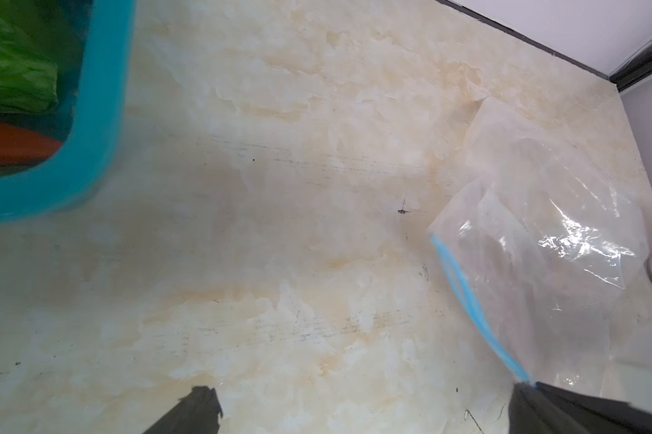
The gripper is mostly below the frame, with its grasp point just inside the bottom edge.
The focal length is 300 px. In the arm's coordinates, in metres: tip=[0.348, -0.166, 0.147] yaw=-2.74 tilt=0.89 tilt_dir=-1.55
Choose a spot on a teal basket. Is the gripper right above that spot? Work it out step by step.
Teal basket: pixel (39, 190)
Spot straight below the gripper: (273, 374)
Error right in the picture ≈ -0.101 m
Error up in the picture ≈ 0.062 m
Picture right, in the arm's axes = (cos(yaw), sin(yaw)) = (cos(-2.74), sin(-2.74)) = (-0.920, -0.391)
Picture up, in the arm's axes = (-sin(yaw), cos(yaw)) = (0.391, -0.920)
Move = error right · picture right + error up · picture up = -0.101 · (-0.920, -0.391) + 0.062 · (0.391, -0.920) = (0.117, -0.018) m
New position = tip + move = (0.348, -0.166) + (0.117, -0.018) = (0.465, -0.184) m
Distance to move = √(0.117² + (-0.018)²) = 0.118 m
Lined up (within 0.02 m)? 0.118 ≥ 0.02, so no
